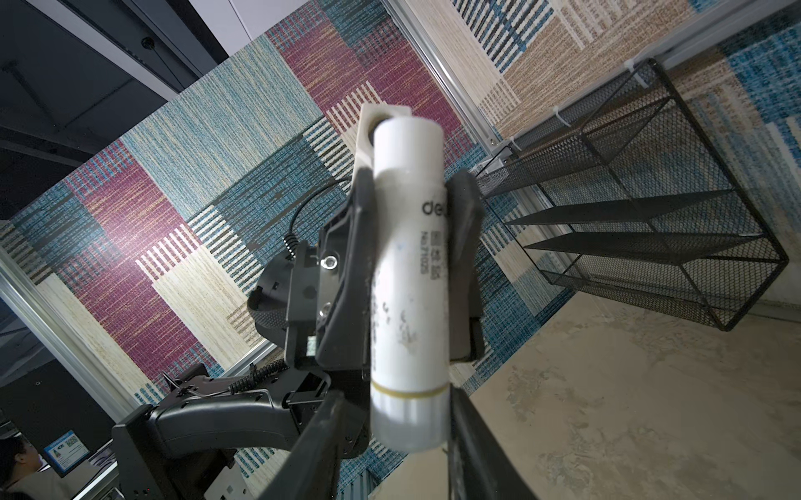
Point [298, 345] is 41 centimeters above the tabletop.
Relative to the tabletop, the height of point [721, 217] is 15 centimeters.
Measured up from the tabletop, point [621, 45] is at 41 centimeters.
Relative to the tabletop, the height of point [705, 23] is 38 centimeters.
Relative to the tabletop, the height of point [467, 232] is 41 centimeters.
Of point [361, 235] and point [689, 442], point [361, 235] is higher.
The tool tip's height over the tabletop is 38 centimeters.
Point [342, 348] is 40 centimeters above the tabletop.
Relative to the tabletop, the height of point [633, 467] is 0 centimeters.
